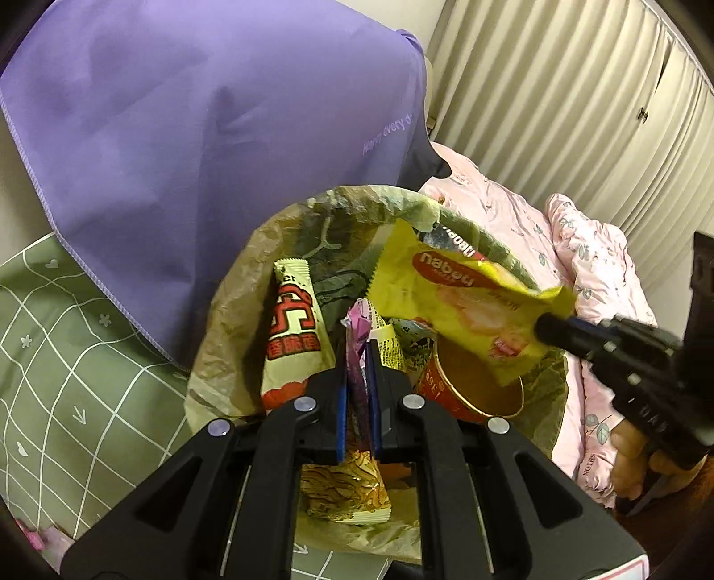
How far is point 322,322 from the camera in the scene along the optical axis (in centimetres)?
13.7

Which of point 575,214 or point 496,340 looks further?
point 575,214

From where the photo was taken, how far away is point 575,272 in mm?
864

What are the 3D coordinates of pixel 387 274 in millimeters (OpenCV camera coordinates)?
(21, -8, 168)

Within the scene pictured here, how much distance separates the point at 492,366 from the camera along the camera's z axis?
156mm

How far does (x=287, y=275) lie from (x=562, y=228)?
146.5 centimetres

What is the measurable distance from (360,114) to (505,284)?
35.9cm

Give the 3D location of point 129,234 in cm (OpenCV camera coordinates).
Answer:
(-14.4, -3.3, 13.0)

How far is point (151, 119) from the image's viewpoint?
0.113 m

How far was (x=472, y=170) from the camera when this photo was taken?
44.66 inches

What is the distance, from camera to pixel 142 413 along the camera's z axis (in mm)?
143

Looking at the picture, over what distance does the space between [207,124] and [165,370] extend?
187mm

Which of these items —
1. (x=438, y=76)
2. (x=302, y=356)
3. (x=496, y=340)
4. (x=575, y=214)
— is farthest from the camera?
(x=438, y=76)

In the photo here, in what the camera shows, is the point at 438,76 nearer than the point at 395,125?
No

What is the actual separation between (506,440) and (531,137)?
1.998 meters

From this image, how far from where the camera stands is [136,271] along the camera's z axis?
144 mm

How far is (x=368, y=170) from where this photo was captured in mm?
498

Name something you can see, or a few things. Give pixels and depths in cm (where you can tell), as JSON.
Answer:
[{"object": "pink wrapper", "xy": [358, 329], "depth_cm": 11.4}, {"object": "red paper cup", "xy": [467, 392]}, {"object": "yellow snack wrapper", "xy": [446, 294], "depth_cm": 15.2}, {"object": "yellowish bag", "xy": [222, 339], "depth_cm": 10.3}, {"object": "green grid-patterned sheet", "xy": [57, 357]}, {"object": "pink flowered quilt", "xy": [558, 249], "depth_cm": 103.6}]
